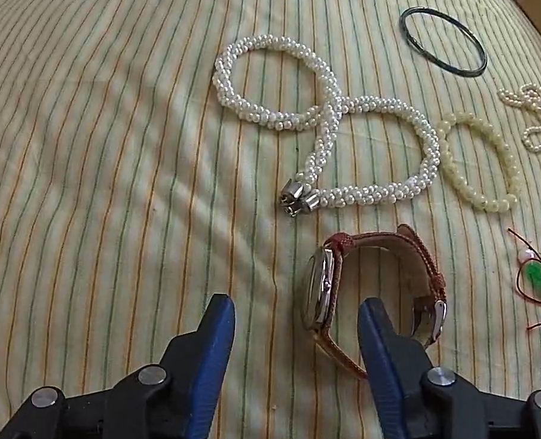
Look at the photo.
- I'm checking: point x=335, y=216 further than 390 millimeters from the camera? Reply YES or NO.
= NO.
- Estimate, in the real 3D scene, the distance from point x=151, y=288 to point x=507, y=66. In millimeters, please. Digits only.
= 279
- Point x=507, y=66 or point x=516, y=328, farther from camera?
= point x=507, y=66
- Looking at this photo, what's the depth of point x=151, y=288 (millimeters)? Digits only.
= 138
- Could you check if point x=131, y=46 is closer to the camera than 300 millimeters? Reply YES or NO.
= YES.
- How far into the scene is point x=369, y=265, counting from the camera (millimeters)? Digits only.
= 152
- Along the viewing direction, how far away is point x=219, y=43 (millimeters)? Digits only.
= 187
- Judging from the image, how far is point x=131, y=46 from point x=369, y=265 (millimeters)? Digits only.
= 169
